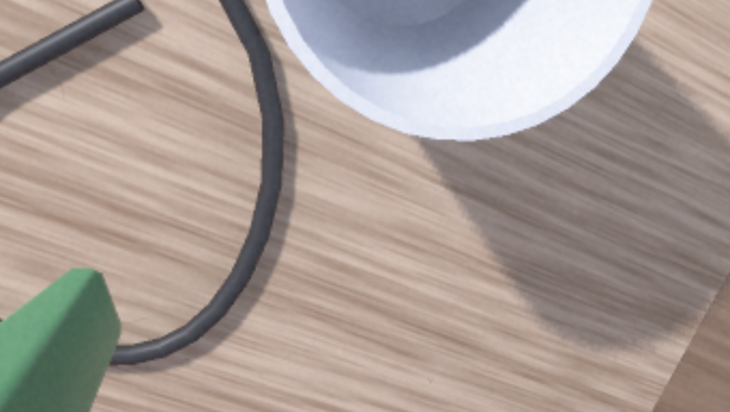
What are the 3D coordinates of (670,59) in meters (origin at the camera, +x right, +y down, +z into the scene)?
(0.104, -0.050, 0.271)

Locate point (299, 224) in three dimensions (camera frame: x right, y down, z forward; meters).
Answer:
(-0.020, 0.006, 0.272)

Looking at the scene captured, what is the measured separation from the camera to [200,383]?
0.284 metres

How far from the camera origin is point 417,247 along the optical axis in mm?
280

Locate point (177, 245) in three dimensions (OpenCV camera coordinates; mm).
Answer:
(-57, 12, 269)

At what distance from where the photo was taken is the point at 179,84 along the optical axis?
253 mm

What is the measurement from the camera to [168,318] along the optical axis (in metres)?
0.276

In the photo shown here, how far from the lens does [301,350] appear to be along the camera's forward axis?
0.286m

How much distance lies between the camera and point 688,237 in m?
0.294

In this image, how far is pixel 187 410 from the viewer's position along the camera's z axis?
28.6 centimetres

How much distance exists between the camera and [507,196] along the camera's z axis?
27.9 cm

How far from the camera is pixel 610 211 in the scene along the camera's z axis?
0.286m
